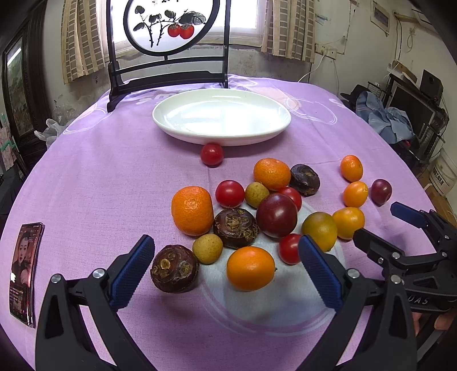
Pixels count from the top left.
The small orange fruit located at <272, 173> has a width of 4.4 centimeters.
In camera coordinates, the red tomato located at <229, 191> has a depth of 18.0 centimeters.
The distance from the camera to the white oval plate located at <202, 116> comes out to 32.9 centimeters.
